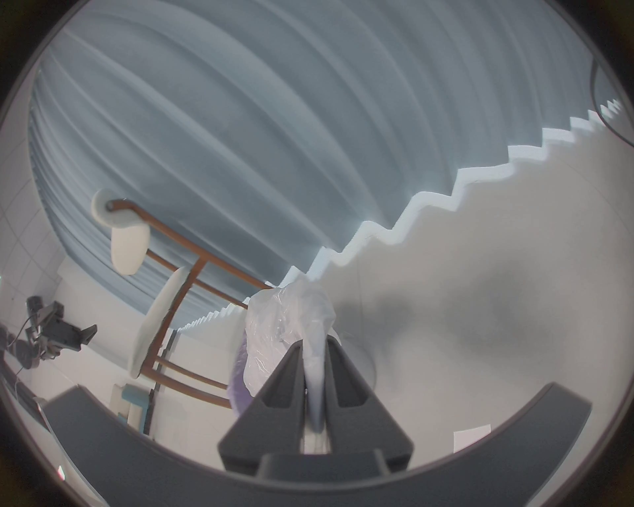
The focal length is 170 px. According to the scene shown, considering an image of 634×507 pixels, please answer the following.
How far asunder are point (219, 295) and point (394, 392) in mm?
830

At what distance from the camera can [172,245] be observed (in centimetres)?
64.5

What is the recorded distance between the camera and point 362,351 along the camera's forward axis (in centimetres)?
37.6

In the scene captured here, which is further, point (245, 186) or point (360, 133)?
point (245, 186)

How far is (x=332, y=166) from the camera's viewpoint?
430 mm

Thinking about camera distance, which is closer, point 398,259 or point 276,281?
point 398,259

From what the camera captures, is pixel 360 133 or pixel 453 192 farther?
pixel 453 192

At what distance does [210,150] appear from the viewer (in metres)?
0.434

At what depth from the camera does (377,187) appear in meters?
0.450

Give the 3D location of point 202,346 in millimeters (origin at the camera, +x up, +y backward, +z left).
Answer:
(-757, -1137, 933)

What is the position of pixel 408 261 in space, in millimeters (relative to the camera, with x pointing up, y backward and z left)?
(-22, -440, -259)

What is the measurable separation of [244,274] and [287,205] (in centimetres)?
28.5

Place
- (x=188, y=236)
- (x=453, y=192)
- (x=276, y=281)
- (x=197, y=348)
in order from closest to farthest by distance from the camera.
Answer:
(x=453, y=192)
(x=188, y=236)
(x=276, y=281)
(x=197, y=348)

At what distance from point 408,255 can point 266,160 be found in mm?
479

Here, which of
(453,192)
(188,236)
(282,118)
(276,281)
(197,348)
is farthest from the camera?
(197,348)

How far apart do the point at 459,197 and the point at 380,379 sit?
1.829ft

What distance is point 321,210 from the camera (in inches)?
21.23

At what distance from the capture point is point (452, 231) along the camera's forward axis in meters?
0.387

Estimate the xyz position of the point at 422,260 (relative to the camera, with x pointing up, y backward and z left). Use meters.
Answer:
(-0.017, -0.410, -0.285)

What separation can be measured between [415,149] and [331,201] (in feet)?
0.959

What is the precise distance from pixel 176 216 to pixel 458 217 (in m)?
0.962

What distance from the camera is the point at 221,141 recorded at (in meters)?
0.358

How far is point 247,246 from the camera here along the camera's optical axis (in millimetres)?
701
